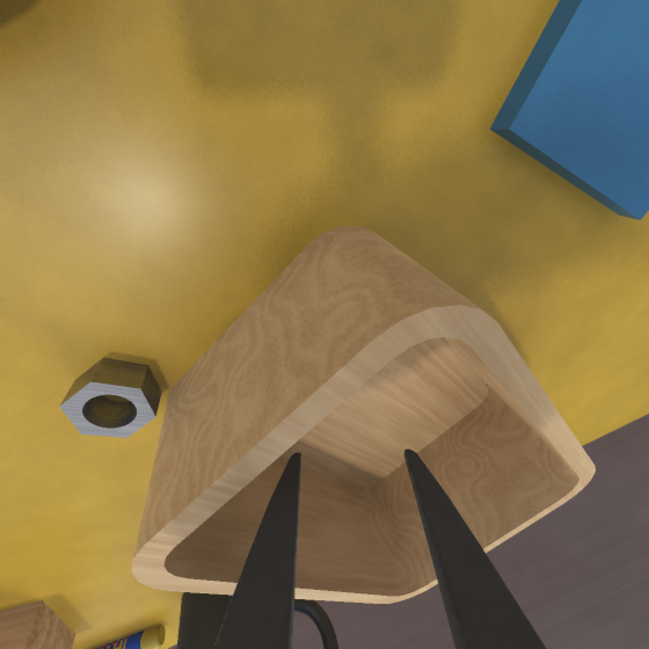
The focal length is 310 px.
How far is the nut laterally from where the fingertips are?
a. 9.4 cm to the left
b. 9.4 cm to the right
a
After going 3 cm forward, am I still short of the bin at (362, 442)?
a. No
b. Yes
b
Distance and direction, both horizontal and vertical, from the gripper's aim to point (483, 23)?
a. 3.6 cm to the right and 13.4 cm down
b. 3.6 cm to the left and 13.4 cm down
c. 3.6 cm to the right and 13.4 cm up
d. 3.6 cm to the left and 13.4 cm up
c
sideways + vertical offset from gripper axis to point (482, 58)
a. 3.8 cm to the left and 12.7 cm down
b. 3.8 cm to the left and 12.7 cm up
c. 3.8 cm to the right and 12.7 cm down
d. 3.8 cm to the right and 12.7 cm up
d
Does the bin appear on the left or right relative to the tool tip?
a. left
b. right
b
